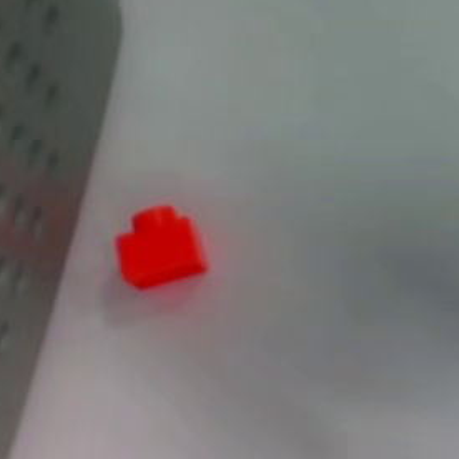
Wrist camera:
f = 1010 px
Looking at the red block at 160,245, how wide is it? 1.7cm
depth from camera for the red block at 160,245 20.5cm
